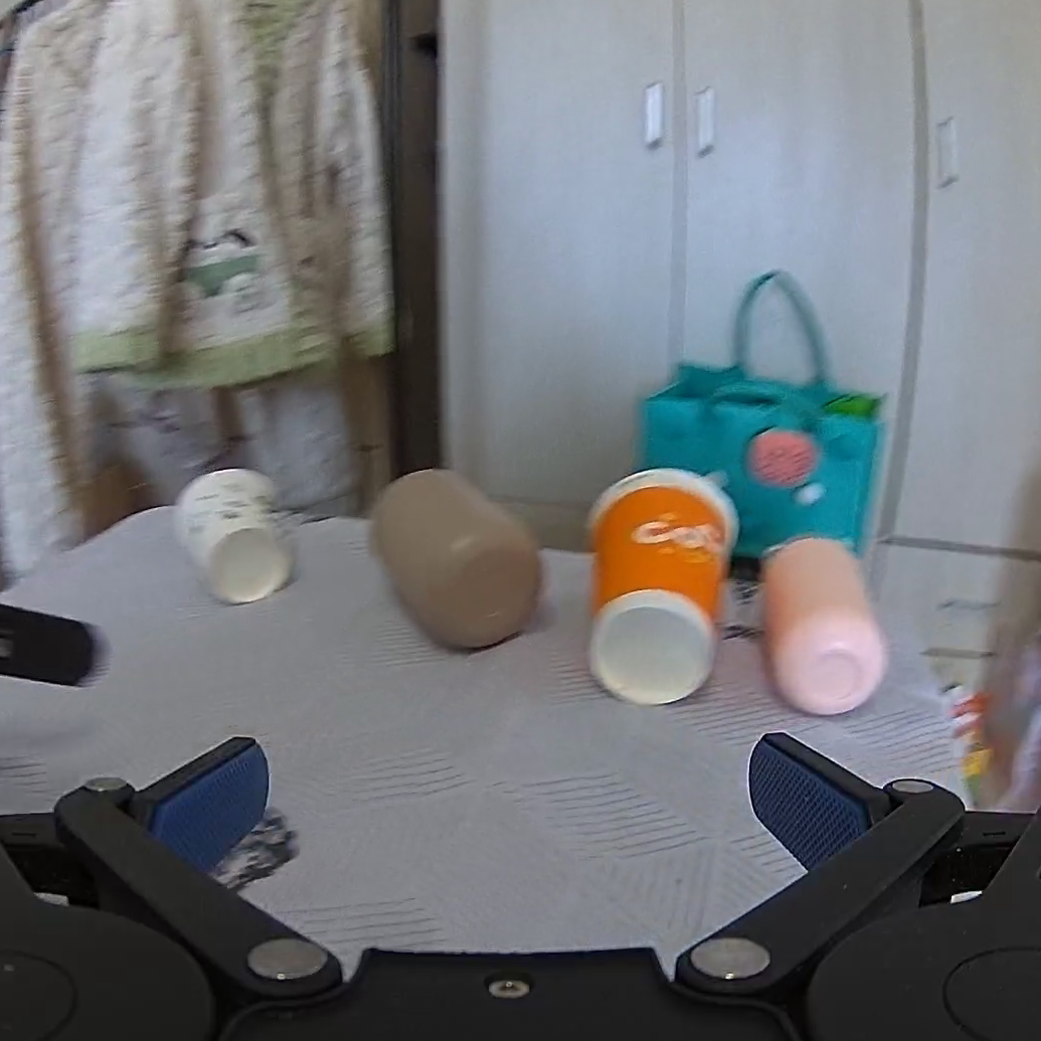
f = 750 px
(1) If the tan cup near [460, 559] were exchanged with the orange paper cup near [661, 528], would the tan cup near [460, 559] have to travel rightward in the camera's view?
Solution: yes
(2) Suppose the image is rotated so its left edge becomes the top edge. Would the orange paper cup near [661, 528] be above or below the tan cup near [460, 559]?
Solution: below
